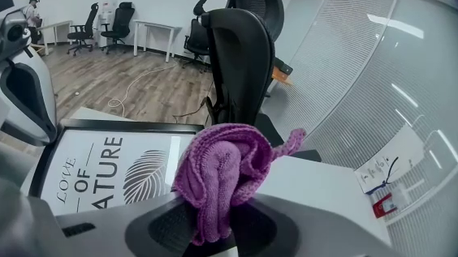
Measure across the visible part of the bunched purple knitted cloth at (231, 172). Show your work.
Real span ≈ 5.8 cm
Edge pixels: (191, 141), (255, 192)
Span in the image = √((255 - 191)² + (192 - 141)²) = 82 px
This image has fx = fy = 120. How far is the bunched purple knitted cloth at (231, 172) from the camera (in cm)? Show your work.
Distance from the camera = focal length × real span / span in the image = 120 × 5.8 / 82 = 8.5 cm
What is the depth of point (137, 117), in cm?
112.3
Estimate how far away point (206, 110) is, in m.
1.597
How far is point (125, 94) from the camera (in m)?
1.278
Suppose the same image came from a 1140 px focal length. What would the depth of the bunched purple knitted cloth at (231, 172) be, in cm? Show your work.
Distance from the camera = focal length × real span / span in the image = 1140 × 5.8 / 82 = 80.6 cm
